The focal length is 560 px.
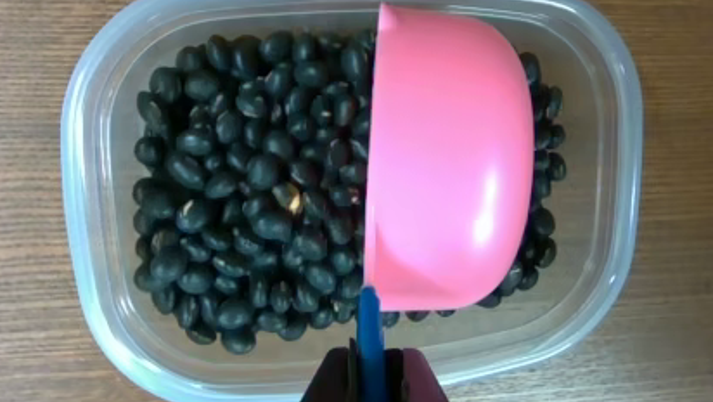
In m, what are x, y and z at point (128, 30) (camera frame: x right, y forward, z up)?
(-0.053, 0.131, 0.040)

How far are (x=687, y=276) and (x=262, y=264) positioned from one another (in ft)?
0.724

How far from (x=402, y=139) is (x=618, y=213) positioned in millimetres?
95

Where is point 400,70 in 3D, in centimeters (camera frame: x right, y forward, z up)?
(0.9, 11.5, 2.7)

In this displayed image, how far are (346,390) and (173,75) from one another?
11.5 cm

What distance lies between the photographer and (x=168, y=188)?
160 mm

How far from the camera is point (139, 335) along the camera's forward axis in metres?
0.151

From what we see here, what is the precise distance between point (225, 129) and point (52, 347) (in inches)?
4.86

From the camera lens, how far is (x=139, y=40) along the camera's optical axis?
5.33 inches

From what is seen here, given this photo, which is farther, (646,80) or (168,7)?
(646,80)

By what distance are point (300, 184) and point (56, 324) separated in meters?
0.122

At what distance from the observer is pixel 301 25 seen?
15.6cm

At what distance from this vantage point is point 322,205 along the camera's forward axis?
0.530 ft

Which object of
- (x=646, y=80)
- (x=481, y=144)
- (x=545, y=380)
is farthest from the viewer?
(x=545, y=380)

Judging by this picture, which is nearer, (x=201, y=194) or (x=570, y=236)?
(x=201, y=194)

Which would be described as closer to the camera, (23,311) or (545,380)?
(23,311)

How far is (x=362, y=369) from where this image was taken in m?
0.086

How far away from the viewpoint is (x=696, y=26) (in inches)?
9.62

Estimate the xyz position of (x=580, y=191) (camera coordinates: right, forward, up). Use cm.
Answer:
(10.1, 24.8, 0.4)

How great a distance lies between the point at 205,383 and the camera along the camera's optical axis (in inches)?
6.07

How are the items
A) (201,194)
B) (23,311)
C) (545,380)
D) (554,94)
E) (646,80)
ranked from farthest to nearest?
(545,380) > (646,80) > (23,311) > (554,94) > (201,194)

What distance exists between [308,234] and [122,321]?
53 millimetres

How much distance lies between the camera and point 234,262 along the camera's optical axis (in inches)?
6.38
